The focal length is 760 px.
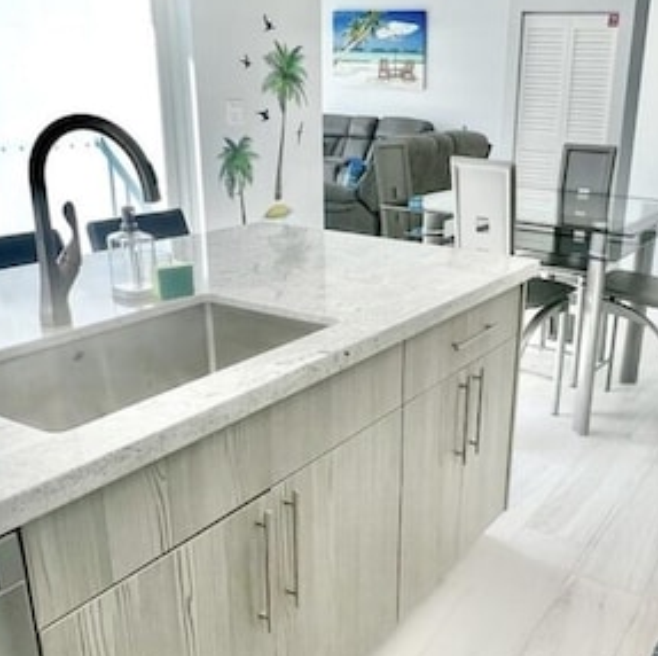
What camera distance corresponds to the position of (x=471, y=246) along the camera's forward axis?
3303 mm

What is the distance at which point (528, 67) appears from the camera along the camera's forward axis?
22.2 ft

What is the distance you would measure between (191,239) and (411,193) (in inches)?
96.9

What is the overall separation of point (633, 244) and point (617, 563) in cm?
146

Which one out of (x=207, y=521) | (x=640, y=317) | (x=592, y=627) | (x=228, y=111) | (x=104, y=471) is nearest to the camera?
(x=104, y=471)

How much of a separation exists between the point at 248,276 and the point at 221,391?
72cm

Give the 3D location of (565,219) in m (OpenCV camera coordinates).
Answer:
(1.13, -0.51, 3.49)

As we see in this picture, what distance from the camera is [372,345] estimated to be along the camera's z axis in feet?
4.74

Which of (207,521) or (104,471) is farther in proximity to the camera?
(207,521)

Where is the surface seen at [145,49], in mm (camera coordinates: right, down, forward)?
(-851, -1345, 3995)

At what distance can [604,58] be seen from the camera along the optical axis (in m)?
6.38

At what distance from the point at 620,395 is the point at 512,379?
1601 mm

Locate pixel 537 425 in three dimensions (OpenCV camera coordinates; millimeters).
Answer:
(923, 430, 3197)

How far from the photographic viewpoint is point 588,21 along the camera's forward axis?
251 inches

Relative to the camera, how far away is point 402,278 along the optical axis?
5.99 feet

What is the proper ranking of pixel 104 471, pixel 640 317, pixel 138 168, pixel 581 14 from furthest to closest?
pixel 581 14 → pixel 640 317 → pixel 138 168 → pixel 104 471

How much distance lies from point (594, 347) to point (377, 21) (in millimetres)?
6348

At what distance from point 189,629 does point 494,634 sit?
104cm

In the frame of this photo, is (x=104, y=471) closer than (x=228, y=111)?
Yes

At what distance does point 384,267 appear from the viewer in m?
1.94

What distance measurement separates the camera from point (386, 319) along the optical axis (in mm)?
1524

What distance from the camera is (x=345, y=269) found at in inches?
75.8

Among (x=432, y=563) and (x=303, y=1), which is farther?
(x=303, y=1)
